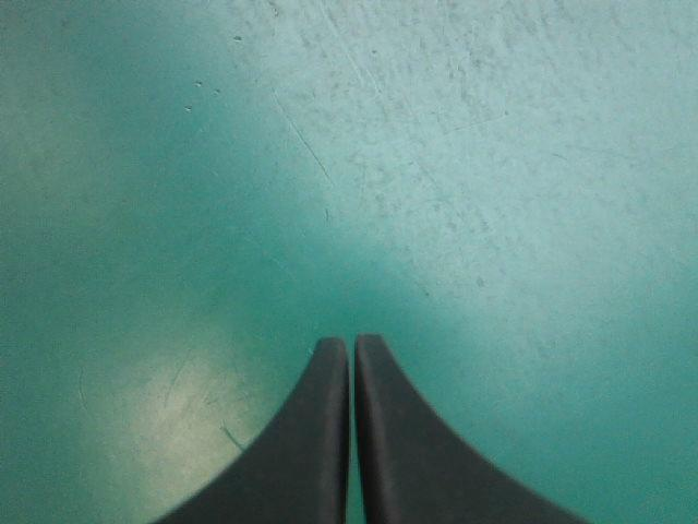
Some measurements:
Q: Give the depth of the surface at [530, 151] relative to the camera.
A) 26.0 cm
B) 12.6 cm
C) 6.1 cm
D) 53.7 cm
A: A) 26.0 cm
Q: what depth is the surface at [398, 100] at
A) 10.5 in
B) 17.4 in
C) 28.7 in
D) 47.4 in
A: A) 10.5 in
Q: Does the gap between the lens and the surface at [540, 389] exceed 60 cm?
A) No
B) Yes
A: A) No
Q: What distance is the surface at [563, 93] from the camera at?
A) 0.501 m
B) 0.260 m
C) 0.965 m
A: B) 0.260 m
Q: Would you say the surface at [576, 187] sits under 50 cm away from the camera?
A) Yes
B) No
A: A) Yes
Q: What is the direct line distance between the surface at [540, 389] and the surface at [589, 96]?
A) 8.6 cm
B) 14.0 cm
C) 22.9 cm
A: B) 14.0 cm
